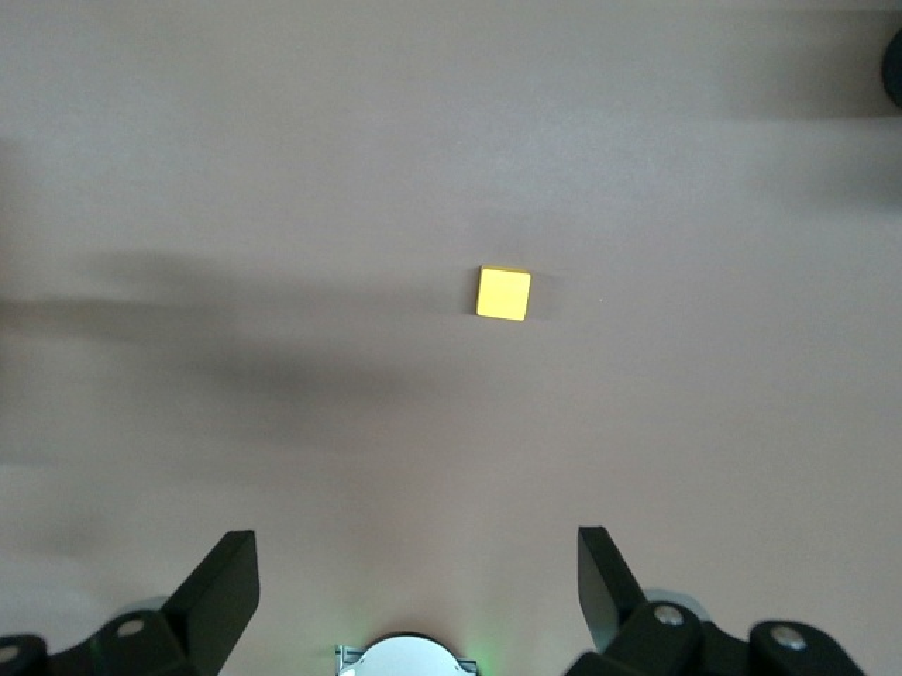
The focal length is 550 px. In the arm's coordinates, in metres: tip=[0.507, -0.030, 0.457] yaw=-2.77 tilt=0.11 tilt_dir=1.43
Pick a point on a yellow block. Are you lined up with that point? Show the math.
Yellow block: pixel (502, 299)
Spot straight below the gripper: (462, 307)
Offset right in the picture: about 0.043 m
Offset up in the picture: about 0.016 m
Picture right, in the arm's axes = (cos(yaw), sin(yaw)) = (cos(-2.77), sin(-2.77)) = (-0.932, -0.363)
Picture up, in the arm's axes = (-sin(yaw), cos(yaw)) = (0.363, -0.932)
Move = offset right * picture right + offset up * picture up = 0.043 * (-0.932, -0.363) + 0.016 * (0.363, -0.932) = (-0.034, -0.031) m
New position = tip + move = (0.507, -0.030) + (-0.034, -0.031) = (0.473, -0.061) m
Distance to move = sqrt((-0.034)^2 + (-0.031)^2) = 0.046 m
Lined up (within 0.02 m)? 0.046 >= 0.02, so no
